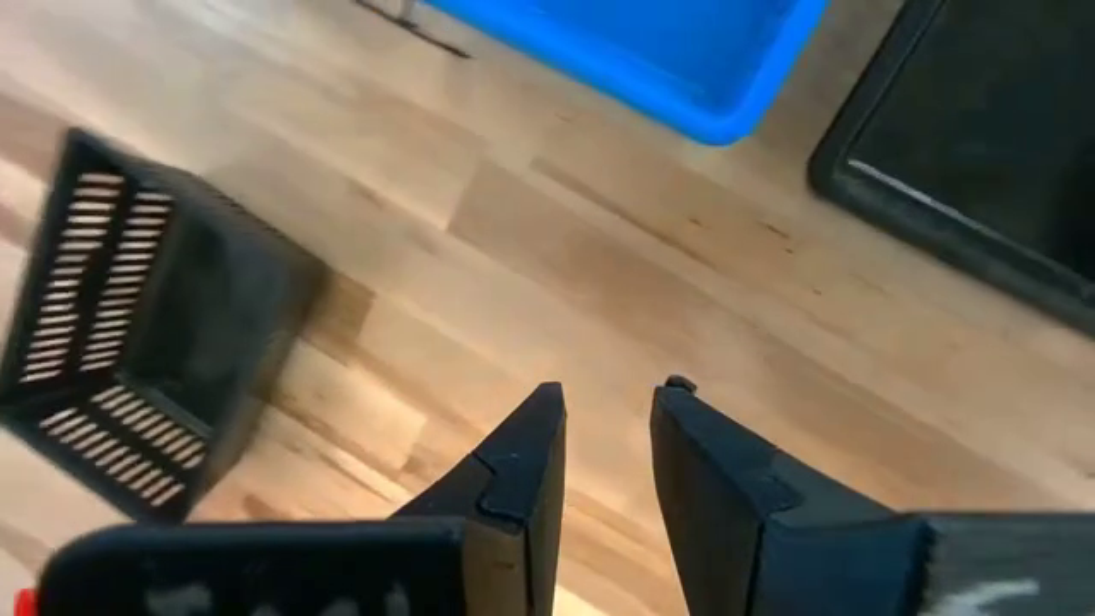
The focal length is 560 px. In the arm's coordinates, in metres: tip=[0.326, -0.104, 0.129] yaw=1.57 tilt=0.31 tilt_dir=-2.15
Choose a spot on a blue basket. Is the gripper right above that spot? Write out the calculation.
Blue basket: at (690, 59)
Where the gripper would land: (663, 295)
Error right in the picture ≈ 0.007 m
Error up in the picture ≈ 0.095 m
Picture right, in the arm's axes = (cos(yaw), sin(yaw)) = (cos(1.57), sin(1.57)) = (0.001, 1.000)
Picture up, in the arm's axes = (-sin(yaw), cos(yaw)) = (-1.000, 0.001)
Move = error right × picture right + error up × picture up = 0.007 × (0.001, 1.000) + 0.095 × (-1.000, 0.001) = (-0.095, 0.007) m
Goal = tip + move = (0.326, -0.104) + (-0.095, 0.007) = (0.231, -0.097) m
Length of the move = √((-0.095)² + 0.007²) = 0.095 m
Lined up (within 0.02 m)? 0.095 ≥ 0.02, so no
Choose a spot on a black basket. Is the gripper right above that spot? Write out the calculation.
Black basket: at (168, 288)
Where the gripper would land: (663, 295)
Error right in the picture ≈ -0.254 m
Error up in the picture ≈ -0.005 m
Picture right, in the arm's axes = (cos(yaw), sin(yaw)) = (cos(1.57), sin(1.57)) = (0.001, 1.000)
Picture up, in the arm's axes = (-sin(yaw), cos(yaw)) = (-1.000, 0.001)
Move = error right × picture right + error up × picture up = -0.254 × (0.001, 1.000) + (-0.005) × (-1.000, 0.001) = (0.005, -0.254) m
Goal = tip + move = (0.326, -0.104) + (0.005, -0.254) = (0.331, -0.358) m
Length of the move = √(0.005² + (-0.254)²) = 0.254 m
Lined up (within 0.02 m)? 0.254 ≥ 0.02, so no
